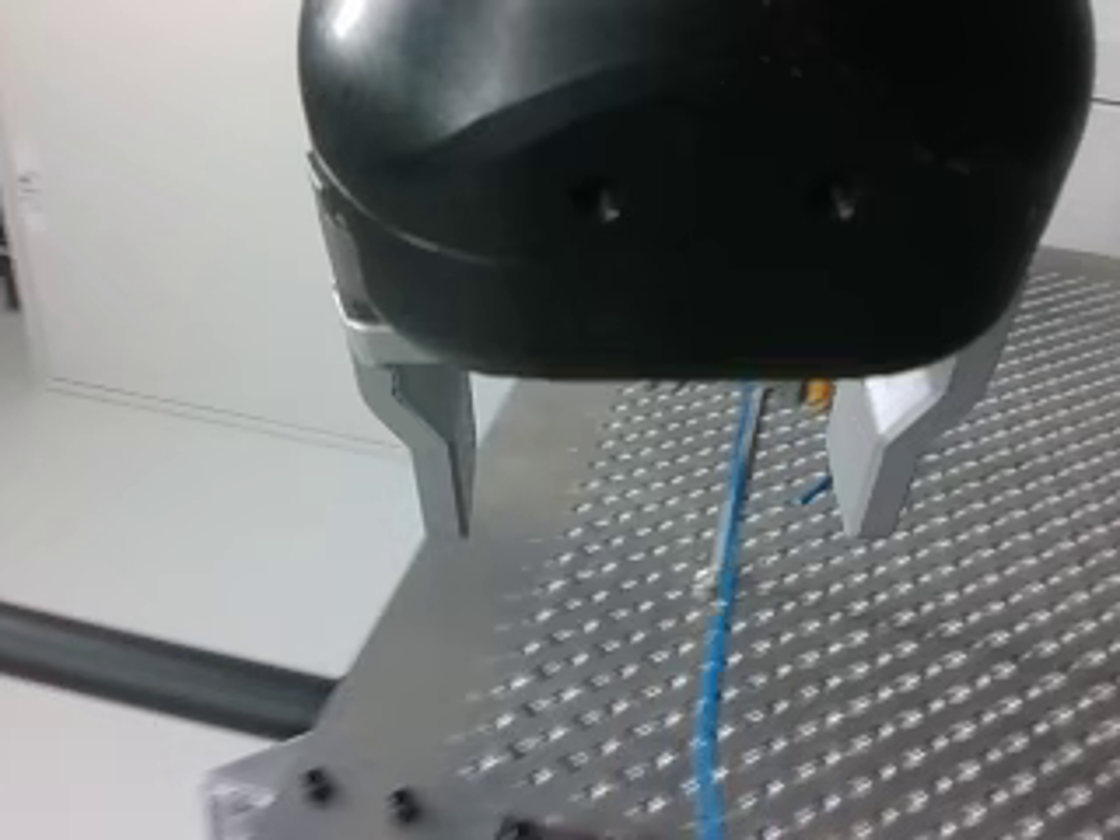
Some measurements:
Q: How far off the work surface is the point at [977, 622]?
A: About 0.0 centimetres
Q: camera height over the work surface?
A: About 30.1 centimetres
